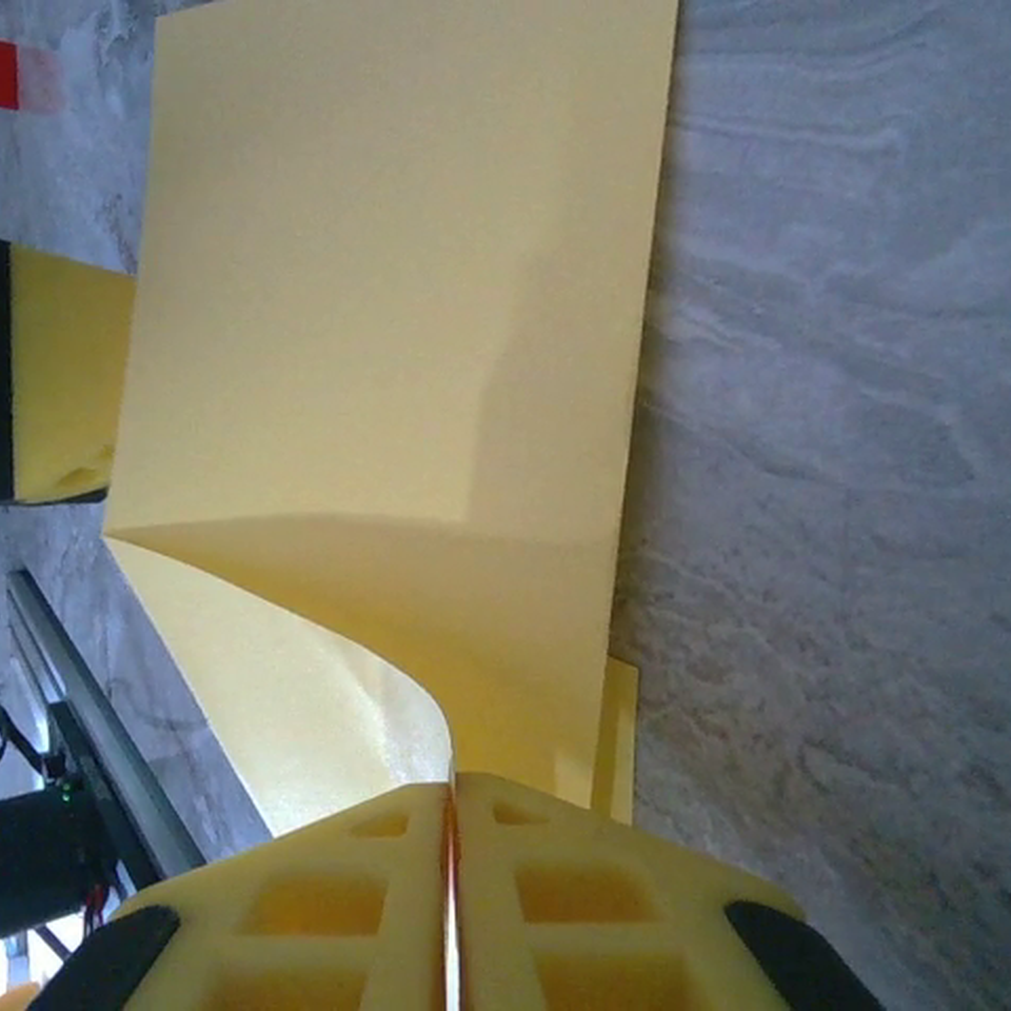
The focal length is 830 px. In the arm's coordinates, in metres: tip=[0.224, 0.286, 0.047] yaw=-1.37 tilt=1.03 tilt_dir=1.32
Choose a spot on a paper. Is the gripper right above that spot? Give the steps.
Paper: pixel (401, 205)
Where the gripper would land: (649, 756)
Gap right in the picture ≈ -0.036 m
Gap up in the picture ≈ 0.081 m
Picture right, in the arm's axes = (cos(yaw), sin(yaw)) = (cos(-1.37), sin(-1.37)) = (0.199, -0.980)
Picture up, in the arm's axes = (-sin(yaw), cos(yaw)) = (0.980, 0.199)
Move = gap right × picture right + gap up × picture up = -0.036 × (0.199, -0.980) + 0.081 × (0.980, 0.199) = (0.072, 0.051) m
Target = tip + move = (0.224, 0.286) + (0.072, 0.051) = (0.296, 0.337) m
Length of the move = √(0.072² + 0.051²) = 0.088 m
Lined up (within 0.02 m)? 0.088 ≥ 0.02, so no
